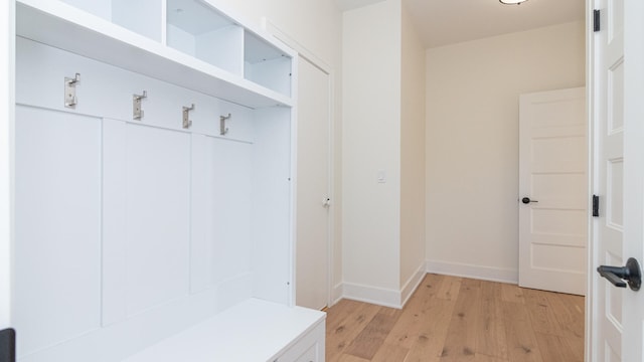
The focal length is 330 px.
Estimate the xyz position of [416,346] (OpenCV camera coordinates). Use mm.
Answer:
(635, 1117, 2240)

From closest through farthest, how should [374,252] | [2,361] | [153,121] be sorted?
[2,361] < [153,121] < [374,252]

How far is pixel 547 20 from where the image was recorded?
3.38m

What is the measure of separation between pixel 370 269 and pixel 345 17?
94.0 inches

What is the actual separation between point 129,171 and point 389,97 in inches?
91.8

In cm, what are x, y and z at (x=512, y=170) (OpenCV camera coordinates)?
(211, -12, 368)

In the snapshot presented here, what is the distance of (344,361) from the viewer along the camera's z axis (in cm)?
205

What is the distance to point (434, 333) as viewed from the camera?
243 cm

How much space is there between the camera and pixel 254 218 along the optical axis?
1715 mm

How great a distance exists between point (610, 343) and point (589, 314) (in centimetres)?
19

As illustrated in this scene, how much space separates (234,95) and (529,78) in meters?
3.47

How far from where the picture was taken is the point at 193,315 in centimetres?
140

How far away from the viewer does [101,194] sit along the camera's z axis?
3.55 feet

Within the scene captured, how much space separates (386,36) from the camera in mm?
2988

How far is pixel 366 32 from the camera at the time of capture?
10.1 feet

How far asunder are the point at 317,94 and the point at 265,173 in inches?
50.4

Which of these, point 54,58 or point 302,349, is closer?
point 54,58

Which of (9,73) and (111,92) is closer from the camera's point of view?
(9,73)

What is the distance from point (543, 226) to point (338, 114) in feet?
7.92

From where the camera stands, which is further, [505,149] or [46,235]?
[505,149]

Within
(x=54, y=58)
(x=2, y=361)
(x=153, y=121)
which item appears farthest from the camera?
(x=153, y=121)

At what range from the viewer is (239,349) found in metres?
1.23

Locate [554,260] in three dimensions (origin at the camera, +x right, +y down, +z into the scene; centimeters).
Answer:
(235, 81, 335)
